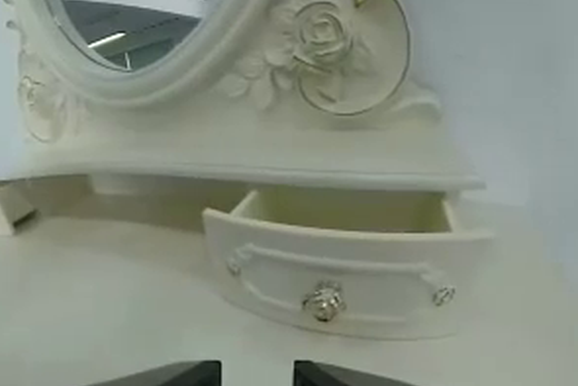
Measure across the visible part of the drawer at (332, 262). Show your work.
True span ≈ 15.8 cm
Edge pixels: (210, 258), (471, 267)
Span in pixels = √((471 - 210)² + (267 - 258)²) = 261 px
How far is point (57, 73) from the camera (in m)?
0.394
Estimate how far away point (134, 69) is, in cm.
35.1
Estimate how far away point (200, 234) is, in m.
0.323
